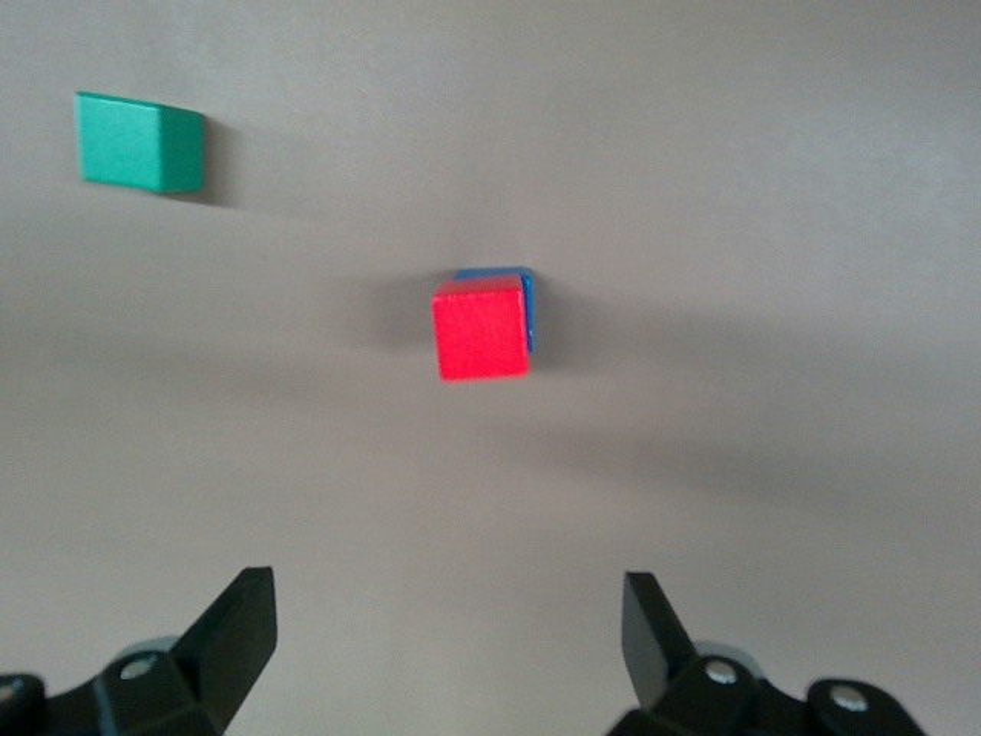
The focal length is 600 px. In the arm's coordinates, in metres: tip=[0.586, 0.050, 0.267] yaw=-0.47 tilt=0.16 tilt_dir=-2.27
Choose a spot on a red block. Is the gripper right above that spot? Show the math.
Red block: at (482, 328)
Where the gripper would land: (488, 352)
Error right in the image ≈ 0.000 m
Error up in the image ≈ 0.037 m
Image right, in the arm's axes = (cos(yaw), sin(yaw)) = (cos(-0.47), sin(-0.47)) = (0.892, -0.453)
Image up, in the arm's axes = (-sin(yaw), cos(yaw)) = (0.453, 0.892)
Move = error right × image right + error up × image up = 0.000 × (0.892, -0.453) + 0.037 × (0.453, 0.892) = (0.017, 0.033) m
New position = tip + move = (0.586, 0.050) + (0.017, 0.033) = (0.603, 0.083) m
Length of the move = √(0.017² + 0.033²) = 0.037 m
Lined up (within 0.02 m)? 0.037 ≥ 0.02, so no
